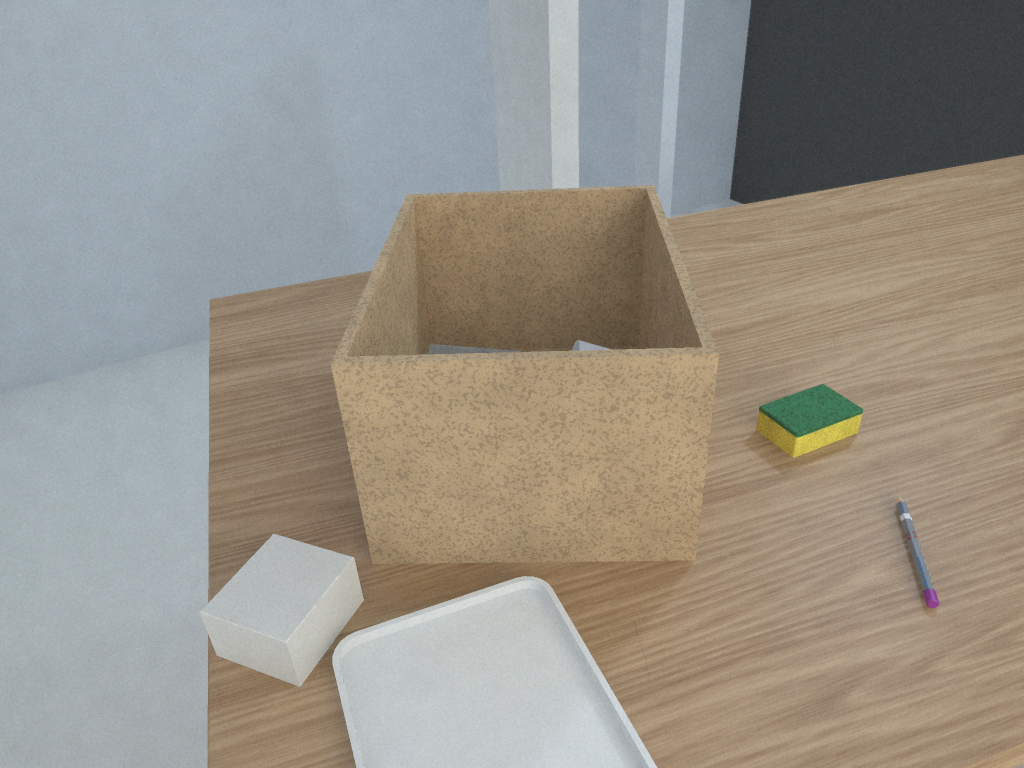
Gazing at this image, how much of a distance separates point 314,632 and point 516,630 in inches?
6.48

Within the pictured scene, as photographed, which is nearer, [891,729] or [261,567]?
[891,729]

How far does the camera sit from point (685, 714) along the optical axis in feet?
1.858

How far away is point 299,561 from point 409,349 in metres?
0.299

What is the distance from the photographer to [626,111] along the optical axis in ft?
11.065

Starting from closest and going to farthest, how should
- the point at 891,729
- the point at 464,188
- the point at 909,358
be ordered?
the point at 891,729 < the point at 909,358 < the point at 464,188

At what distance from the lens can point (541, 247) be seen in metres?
0.949

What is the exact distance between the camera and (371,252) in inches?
121.37

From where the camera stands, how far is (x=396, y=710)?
1.895 ft

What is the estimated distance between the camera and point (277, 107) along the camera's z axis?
2.658 m

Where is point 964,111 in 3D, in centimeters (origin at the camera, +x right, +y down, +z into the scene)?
(163.9, -98.7, 274.4)

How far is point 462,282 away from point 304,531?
0.385 metres

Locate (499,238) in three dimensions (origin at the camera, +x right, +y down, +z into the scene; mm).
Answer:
(-16, -181, 945)

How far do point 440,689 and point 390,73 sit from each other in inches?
103.57

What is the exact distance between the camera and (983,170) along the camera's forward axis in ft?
5.105

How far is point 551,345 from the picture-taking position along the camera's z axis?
1025 mm

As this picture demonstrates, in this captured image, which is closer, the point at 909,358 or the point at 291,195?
the point at 909,358

